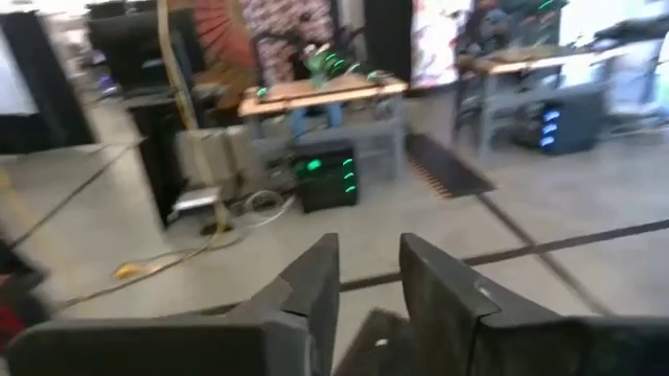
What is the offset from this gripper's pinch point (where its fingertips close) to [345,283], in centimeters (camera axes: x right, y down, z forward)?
(3.3, 51.6, 185.5)

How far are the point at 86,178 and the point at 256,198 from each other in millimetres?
2407

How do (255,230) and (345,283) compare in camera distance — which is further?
(255,230)

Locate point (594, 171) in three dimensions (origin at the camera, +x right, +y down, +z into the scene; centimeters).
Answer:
(209.9, -15.9, 274.5)

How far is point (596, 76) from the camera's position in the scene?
9.761ft

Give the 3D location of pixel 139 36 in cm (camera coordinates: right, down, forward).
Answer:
(-142.2, -111.3, 240.1)

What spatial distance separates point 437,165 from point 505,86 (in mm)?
944

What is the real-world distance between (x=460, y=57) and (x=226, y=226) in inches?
104.49

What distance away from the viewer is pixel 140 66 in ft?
8.213

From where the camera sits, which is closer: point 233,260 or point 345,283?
point 345,283

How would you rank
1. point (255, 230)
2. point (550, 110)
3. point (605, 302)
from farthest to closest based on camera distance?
point (550, 110) → point (255, 230) → point (605, 302)

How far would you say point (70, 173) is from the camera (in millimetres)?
4079

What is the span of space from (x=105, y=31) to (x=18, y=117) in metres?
3.246

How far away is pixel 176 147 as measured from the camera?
9.646 ft

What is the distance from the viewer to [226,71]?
3031mm

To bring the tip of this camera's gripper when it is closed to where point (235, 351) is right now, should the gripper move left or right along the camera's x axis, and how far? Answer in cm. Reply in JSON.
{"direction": "left", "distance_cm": 2.1}

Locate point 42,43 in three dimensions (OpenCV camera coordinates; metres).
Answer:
(-3.572, -1.788, 4.051)

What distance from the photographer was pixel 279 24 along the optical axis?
3.430 m

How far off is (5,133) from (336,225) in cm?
493.5

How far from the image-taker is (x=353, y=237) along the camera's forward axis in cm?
235.4

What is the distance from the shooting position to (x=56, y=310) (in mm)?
2013

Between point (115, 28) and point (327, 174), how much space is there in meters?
1.843

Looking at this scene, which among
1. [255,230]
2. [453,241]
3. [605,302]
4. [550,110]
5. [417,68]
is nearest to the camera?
[605,302]

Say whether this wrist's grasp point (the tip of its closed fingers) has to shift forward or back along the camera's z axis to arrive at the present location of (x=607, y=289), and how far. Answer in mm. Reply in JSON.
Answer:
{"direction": "forward", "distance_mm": 1578}

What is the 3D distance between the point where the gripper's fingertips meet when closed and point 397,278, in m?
1.928

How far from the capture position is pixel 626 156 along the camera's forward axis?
2.910 m

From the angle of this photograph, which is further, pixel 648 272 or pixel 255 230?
pixel 255 230
